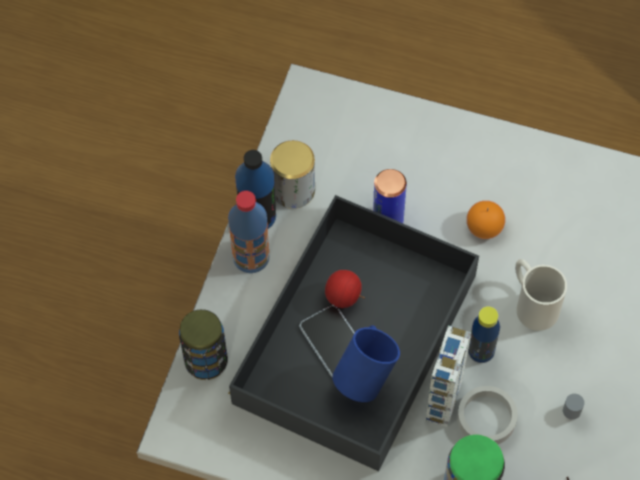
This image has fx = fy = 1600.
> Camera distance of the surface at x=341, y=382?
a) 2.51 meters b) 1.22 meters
a
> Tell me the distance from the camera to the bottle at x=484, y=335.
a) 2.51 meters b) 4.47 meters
a
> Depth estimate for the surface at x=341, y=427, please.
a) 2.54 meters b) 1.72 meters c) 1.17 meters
a
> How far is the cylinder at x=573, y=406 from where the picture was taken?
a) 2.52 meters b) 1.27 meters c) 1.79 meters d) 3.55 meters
a
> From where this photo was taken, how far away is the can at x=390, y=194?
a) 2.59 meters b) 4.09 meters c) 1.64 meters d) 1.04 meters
a
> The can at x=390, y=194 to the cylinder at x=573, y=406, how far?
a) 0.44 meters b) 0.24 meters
a
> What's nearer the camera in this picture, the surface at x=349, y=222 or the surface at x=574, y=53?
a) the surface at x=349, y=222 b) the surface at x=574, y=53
a
